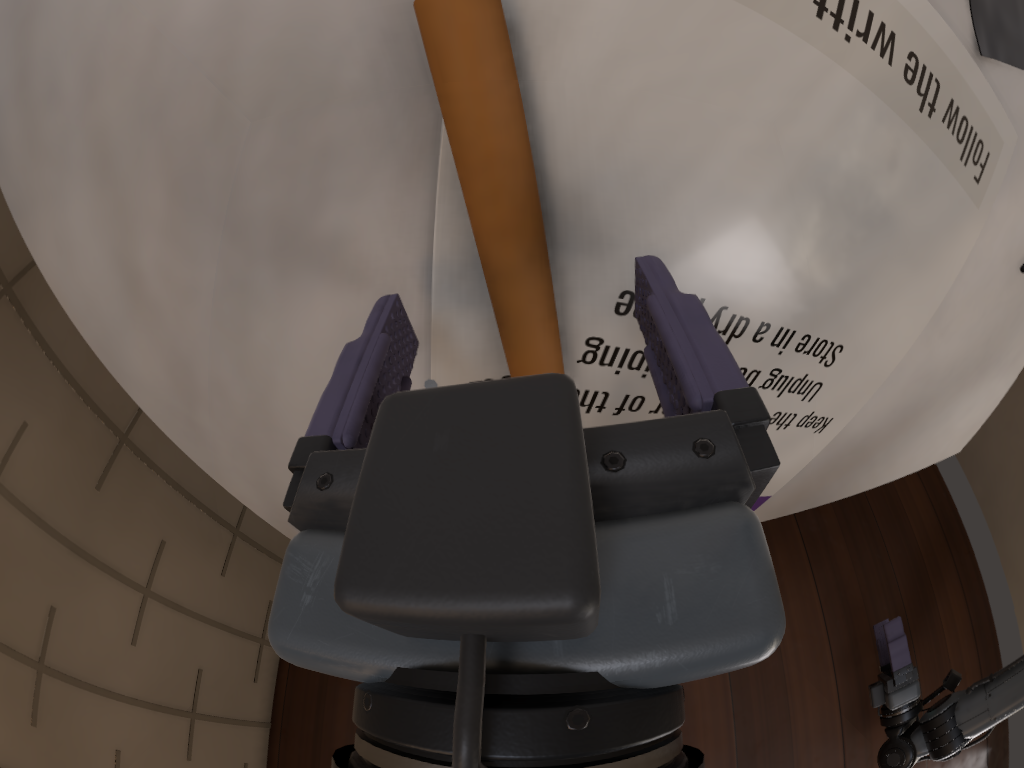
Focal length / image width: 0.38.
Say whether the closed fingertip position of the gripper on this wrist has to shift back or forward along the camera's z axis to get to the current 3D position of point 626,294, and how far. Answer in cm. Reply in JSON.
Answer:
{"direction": "forward", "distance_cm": 2.6}

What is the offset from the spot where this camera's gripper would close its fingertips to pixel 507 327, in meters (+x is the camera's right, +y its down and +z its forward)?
(-0.005, 0.009, 0.011)

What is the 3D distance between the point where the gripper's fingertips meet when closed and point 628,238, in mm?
59

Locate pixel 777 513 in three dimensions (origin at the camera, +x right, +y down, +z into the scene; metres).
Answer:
(0.343, 0.167, 0.399)

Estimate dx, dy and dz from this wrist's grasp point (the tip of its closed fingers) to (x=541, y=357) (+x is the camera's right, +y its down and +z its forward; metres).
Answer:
(0.011, 0.022, 0.021)

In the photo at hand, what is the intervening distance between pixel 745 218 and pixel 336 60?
18.9 centimetres

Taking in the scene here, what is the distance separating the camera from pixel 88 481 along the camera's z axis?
10.85 inches

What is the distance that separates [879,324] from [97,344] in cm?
62.8

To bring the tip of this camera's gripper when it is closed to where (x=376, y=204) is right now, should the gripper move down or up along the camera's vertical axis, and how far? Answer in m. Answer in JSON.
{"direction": "up", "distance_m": 0.046}

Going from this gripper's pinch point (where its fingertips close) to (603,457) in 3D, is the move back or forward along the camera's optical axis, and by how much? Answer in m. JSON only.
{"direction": "back", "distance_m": 0.085}

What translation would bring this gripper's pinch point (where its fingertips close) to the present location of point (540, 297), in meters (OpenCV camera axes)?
(0.009, -0.001, 0.000)

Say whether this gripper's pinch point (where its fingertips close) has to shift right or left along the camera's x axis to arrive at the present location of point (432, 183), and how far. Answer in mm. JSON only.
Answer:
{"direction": "left", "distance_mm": 36}

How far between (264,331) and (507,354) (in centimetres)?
15.2

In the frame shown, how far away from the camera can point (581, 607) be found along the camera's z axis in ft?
0.111

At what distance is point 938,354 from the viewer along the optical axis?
199 mm

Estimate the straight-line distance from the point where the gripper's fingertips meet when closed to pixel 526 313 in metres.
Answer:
0.006

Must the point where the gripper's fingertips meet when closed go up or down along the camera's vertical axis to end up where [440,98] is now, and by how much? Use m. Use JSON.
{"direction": "up", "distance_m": 0.060}

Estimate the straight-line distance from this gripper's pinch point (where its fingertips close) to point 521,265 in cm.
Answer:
1.7

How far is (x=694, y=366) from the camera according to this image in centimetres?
9.4

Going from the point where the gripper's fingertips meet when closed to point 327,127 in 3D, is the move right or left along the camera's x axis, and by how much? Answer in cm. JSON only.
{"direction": "left", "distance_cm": 8.0}
